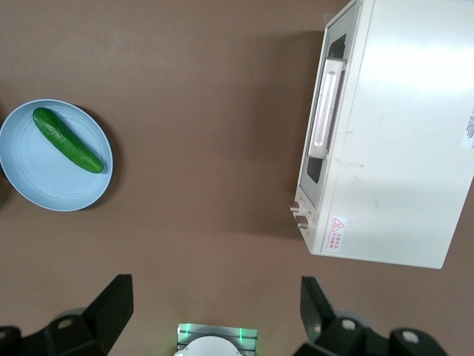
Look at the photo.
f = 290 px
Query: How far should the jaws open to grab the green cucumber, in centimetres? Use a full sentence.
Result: The real-world width of the green cucumber is close to 4.0cm.
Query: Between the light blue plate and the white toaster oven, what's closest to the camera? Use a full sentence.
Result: Of the two, the light blue plate and the white toaster oven, the one nearest the camera is the white toaster oven.
